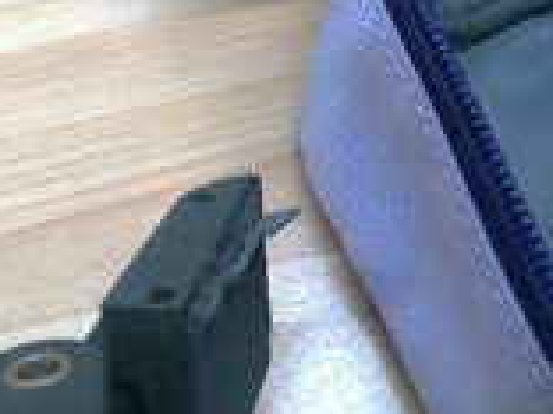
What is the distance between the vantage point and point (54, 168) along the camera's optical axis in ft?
0.443

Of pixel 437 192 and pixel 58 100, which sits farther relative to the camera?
pixel 58 100

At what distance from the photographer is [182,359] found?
0.246ft

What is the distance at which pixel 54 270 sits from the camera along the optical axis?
12.6cm

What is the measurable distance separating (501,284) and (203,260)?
1.31 inches

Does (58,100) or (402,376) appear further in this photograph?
(58,100)

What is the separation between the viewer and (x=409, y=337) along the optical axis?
109 millimetres

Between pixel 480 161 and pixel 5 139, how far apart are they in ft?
0.278

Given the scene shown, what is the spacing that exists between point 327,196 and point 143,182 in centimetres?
3.2

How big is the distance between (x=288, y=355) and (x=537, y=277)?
1.98 inches

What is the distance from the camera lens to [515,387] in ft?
0.285

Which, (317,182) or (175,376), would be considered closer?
(175,376)

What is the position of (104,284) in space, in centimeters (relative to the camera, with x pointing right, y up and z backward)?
(-2.6, -1.2, -12.5)

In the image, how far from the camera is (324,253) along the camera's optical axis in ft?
0.418

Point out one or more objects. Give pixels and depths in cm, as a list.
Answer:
- pale lilac outer wall [430, 284]: 10.1 cm

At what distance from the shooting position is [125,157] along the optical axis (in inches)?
5.35

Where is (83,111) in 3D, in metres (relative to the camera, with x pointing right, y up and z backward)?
(-0.032, 0.016, -0.140)

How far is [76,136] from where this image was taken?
0.138m
